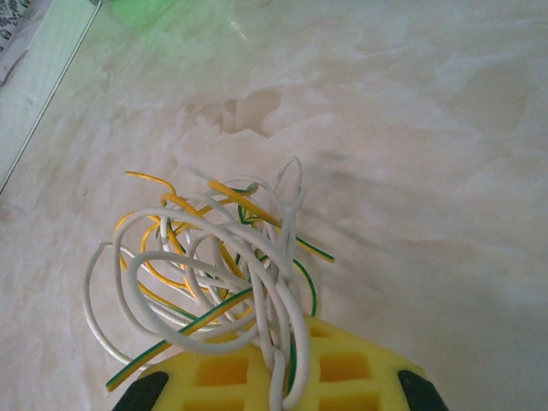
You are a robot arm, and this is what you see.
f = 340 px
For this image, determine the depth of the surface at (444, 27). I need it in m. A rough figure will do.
0.12 m

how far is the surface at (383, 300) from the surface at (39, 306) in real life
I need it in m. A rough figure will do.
0.23 m

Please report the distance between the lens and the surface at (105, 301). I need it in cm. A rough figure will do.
19 cm

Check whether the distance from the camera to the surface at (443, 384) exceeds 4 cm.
Yes

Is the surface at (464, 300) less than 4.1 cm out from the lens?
No

